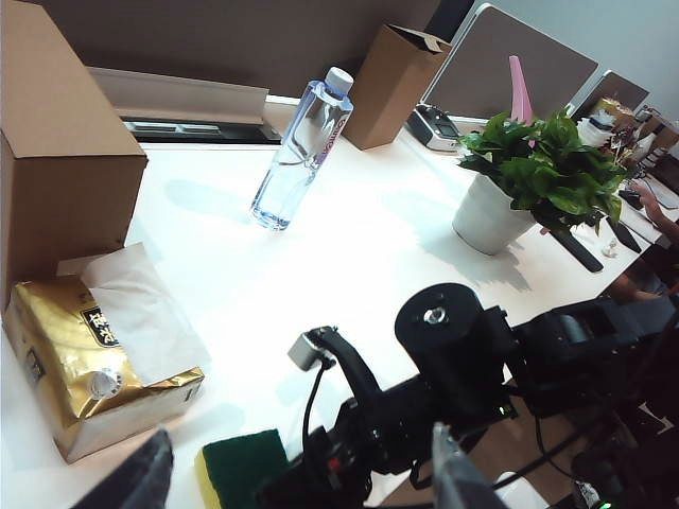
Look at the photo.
**Question:** Imagine a barrier running down the left edge of the frame. Which would be nearer to it sideways, the tissue pack at pixel <92, 398> or the sponge at pixel <234, 467>? Format: JSON
**Answer:** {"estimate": "the tissue pack"}

**Question:** For someone standing opposite the camera and facing it, is the sponge at pixel <234, 467> to their right or left of the tissue pack at pixel <92, 398>? Format: JSON
**Answer:** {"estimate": "left"}

